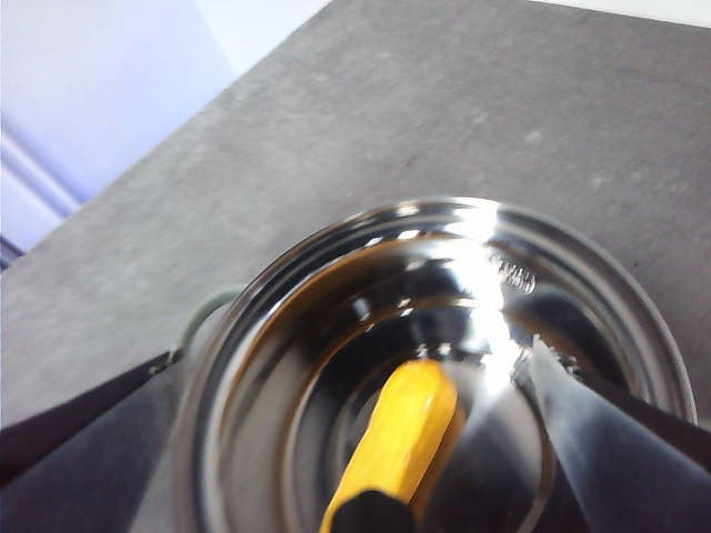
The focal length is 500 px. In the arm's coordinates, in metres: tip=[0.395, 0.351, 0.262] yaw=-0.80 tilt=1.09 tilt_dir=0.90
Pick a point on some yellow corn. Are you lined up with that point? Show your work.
Yellow corn: at (398, 439)
Where the gripper would land, going straight down: below the image
Gap right in the image: about -0.018 m
Gap up in the image: about 0.036 m
Image right, in the arm's axes = (cos(yaw), sin(yaw)) = (cos(-0.80), sin(-0.80)) = (0.697, -0.717)
Image up, in the arm's axes = (-sin(yaw), cos(yaw)) = (0.717, 0.697)
Move = gap right * image right + gap up * image up = -0.018 * (0.697, -0.717) + 0.036 * (0.717, 0.697) = (0.013, 0.038) m
Target = tip + move = (0.395, 0.351) + (0.013, 0.038) = (0.408, 0.389) m
Distance to move = sqrt(0.013^2 + 0.038^2) = 0.040 m
Lined up (within 0.02 m)? 0.040 >= 0.02, so no
